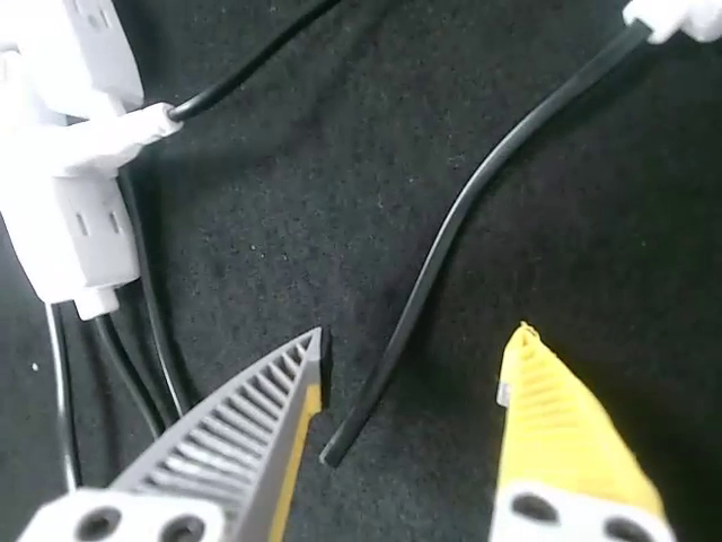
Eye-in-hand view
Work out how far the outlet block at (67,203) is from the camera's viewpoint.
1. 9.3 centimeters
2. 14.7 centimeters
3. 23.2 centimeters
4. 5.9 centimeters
2
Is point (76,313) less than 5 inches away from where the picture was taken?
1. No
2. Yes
1
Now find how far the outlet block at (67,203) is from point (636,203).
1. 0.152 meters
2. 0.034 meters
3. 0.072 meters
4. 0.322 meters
1
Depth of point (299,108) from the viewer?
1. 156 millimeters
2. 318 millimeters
1
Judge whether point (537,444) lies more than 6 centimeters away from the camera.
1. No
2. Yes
2
